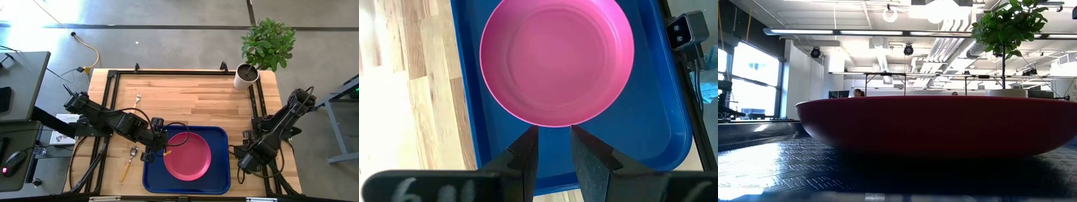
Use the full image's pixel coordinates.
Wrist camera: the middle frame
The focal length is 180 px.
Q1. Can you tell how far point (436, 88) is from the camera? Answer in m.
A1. 0.355 meters.

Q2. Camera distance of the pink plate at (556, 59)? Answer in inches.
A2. 13.2 inches.

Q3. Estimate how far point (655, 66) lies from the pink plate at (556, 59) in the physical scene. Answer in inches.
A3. 7.0 inches.

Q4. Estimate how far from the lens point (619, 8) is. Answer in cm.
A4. 29.9 centimeters.

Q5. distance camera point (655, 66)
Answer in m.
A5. 0.323 meters.

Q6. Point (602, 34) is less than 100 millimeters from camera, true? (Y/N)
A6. N.

